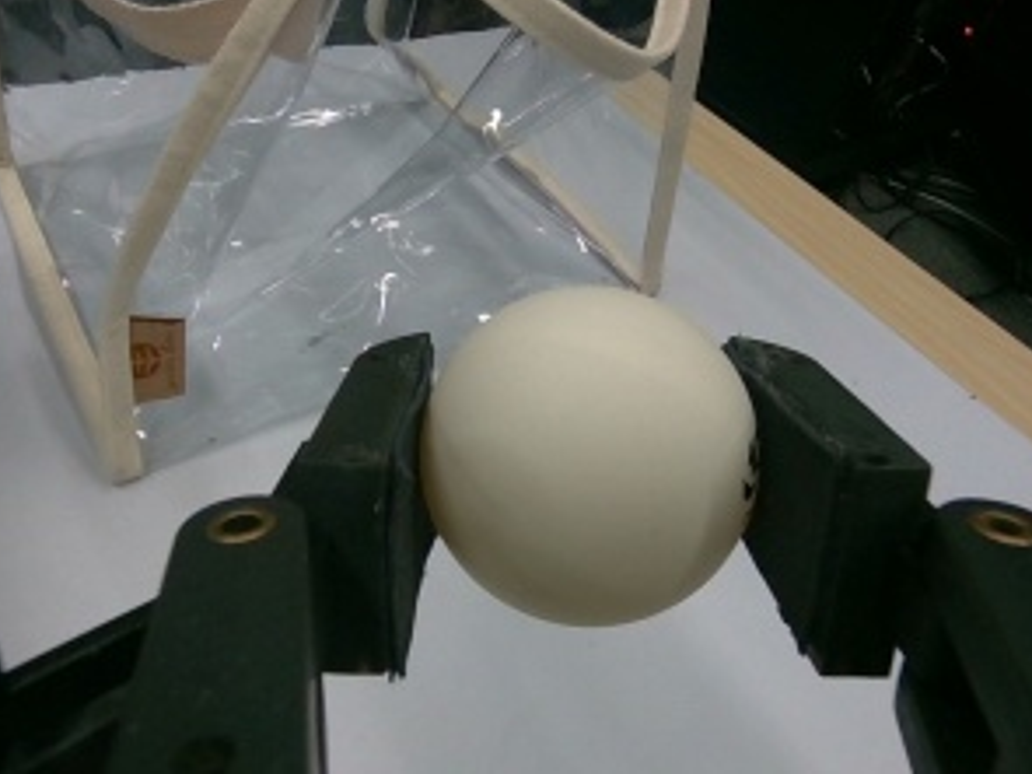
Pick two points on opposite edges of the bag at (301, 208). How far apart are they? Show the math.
Physical size: about 30.5 cm
Opposite edges: (5, 208), (669, 208)
Apparent size = 669 - 5 = 664 px
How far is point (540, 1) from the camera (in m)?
0.173
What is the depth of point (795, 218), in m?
0.481
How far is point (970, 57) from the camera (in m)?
1.666
